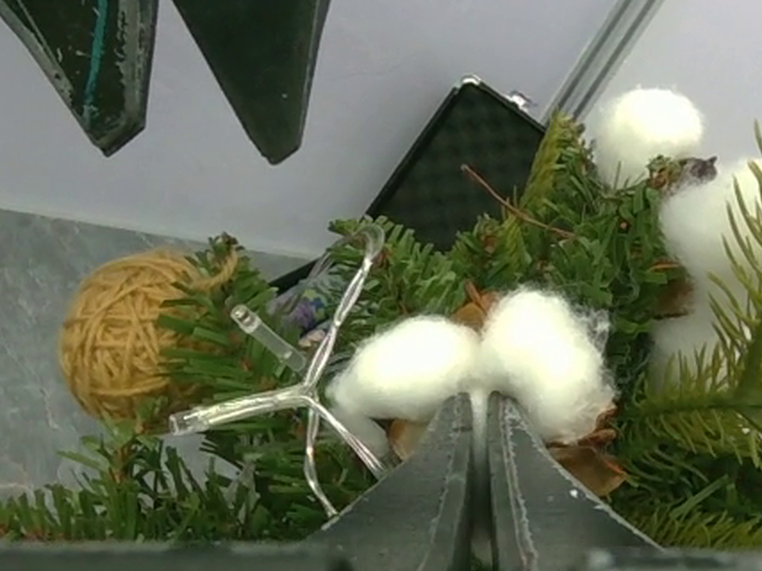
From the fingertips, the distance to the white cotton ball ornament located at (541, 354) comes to 0.7 in.
